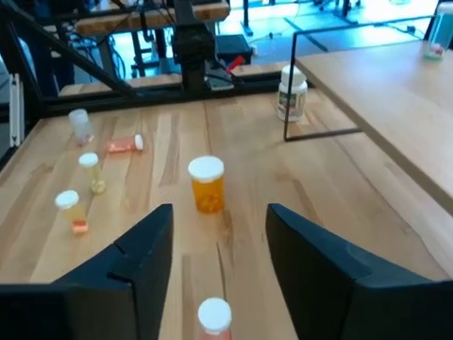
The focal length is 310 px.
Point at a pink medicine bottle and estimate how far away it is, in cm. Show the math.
Position in the image: (213, 310)
Opposite edges: (198, 318), (231, 318)
Size in pixels = 231 − 198 = 33 px
True size ≈ 2.5 cm
Distance = focal length × true size ÷ size in pixels = 310 × 2.5 ÷ 33 = 23.5 cm
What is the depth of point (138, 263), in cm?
6.5
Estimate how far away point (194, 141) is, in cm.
54.8
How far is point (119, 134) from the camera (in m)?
0.592
